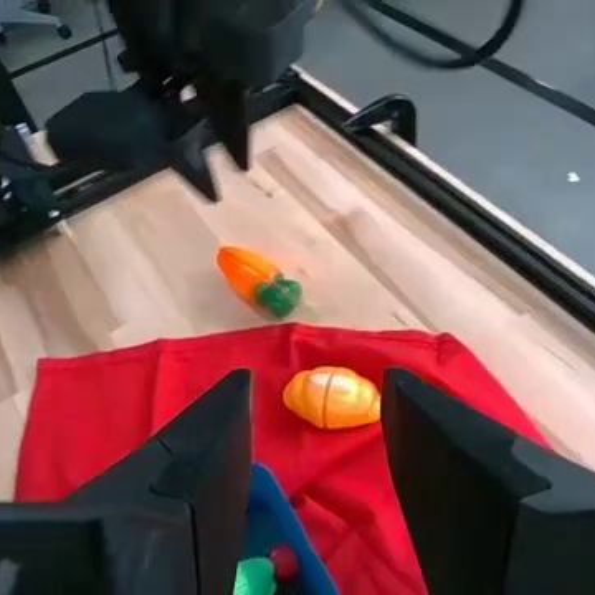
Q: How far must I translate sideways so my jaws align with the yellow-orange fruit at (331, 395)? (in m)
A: From here, 0.029 m to the right.
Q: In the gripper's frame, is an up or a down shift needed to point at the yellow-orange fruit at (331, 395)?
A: Move down.
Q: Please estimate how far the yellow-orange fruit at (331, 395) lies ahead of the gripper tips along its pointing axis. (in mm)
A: 234 mm more.
